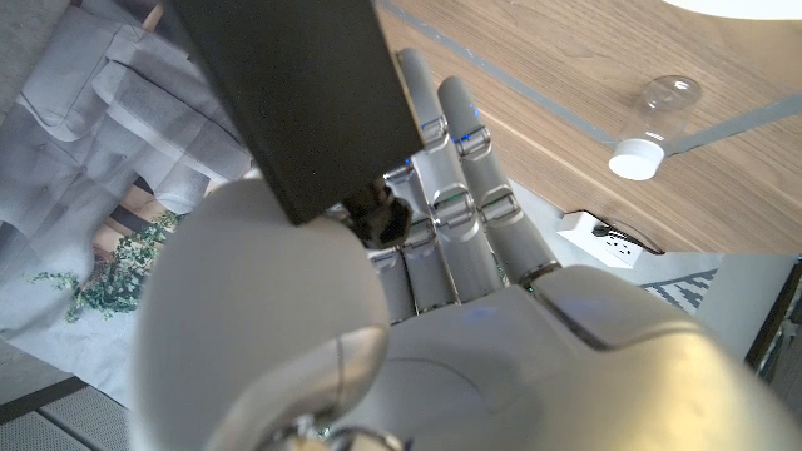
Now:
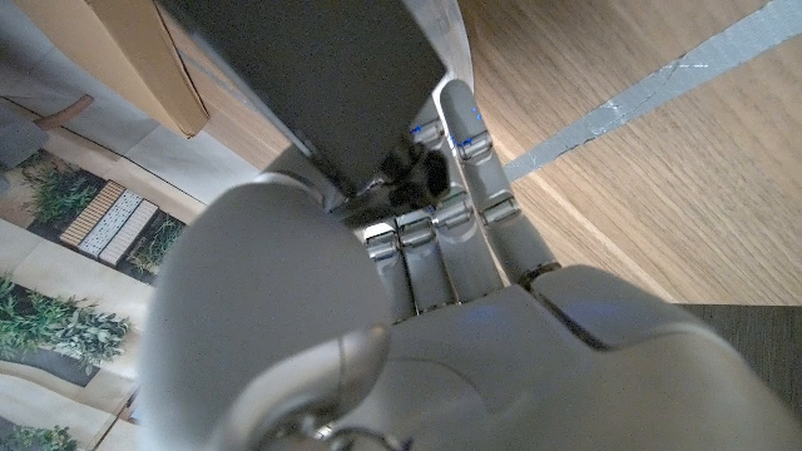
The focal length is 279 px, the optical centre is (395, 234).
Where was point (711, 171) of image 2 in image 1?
out of view
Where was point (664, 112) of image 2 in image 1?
out of view
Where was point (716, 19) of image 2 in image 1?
out of view
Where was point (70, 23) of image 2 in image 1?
out of view
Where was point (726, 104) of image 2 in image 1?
out of view
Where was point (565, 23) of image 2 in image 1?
out of view
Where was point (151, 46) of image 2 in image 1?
out of view
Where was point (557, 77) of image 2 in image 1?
out of view
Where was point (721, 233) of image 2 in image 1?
out of view
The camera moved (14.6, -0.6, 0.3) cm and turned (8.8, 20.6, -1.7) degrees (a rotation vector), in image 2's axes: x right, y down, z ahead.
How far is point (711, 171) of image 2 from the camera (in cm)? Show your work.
Same point in image 1: out of view, so can't triangulate
Depth by eye ≈ 17.3 cm
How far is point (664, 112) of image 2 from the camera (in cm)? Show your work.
Same point in image 1: out of view, so can't triangulate
Depth by eye ≈ 16.0 cm
